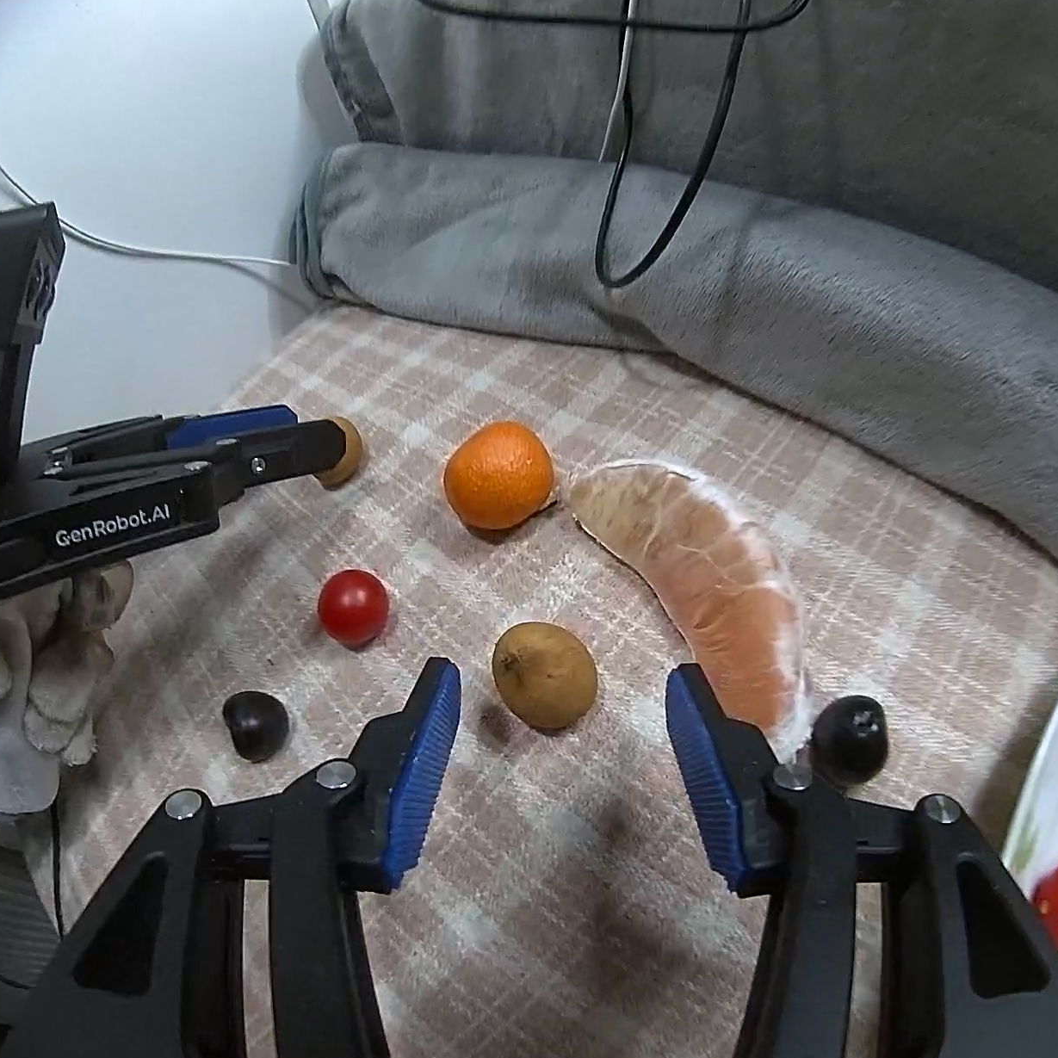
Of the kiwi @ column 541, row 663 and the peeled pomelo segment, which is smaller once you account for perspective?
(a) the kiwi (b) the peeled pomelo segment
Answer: (a)
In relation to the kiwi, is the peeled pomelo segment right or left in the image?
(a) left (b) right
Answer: (b)
